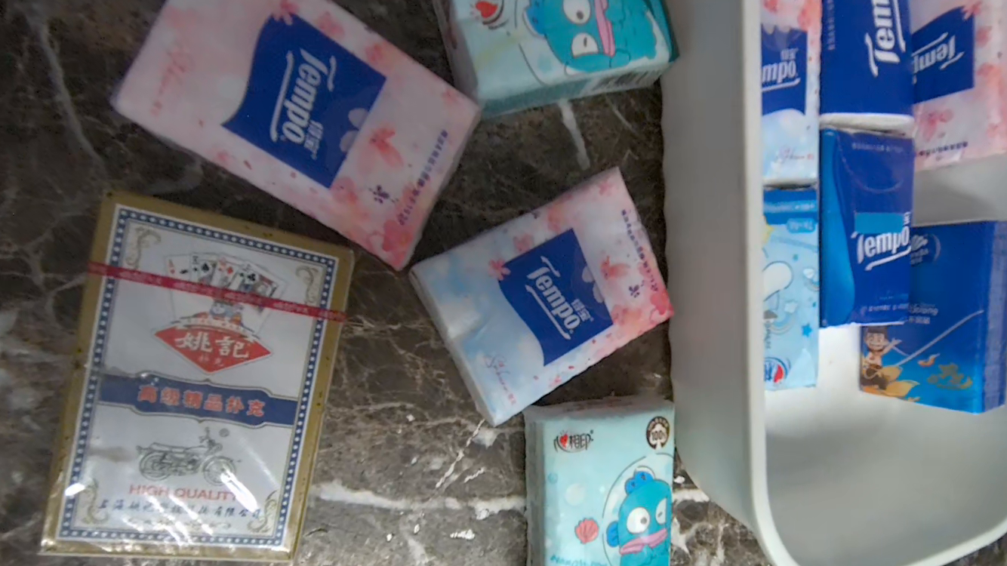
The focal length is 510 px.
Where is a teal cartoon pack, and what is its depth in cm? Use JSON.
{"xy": [597, 447], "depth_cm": 17.1}
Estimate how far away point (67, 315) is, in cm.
13.9
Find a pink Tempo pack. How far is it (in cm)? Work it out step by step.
Pixel: (260, 79)
Opposite edges: (256, 185), (351, 15)
Span in the image = √((351 − 256)² + (185 − 15)²) = 195 px
Actual span ≈ 4.8 cm
Depth = focal length × actual span / span in the image = 510 × 4.8 / 195 = 12.6 cm
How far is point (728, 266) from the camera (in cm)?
15.7
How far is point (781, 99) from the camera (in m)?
0.182
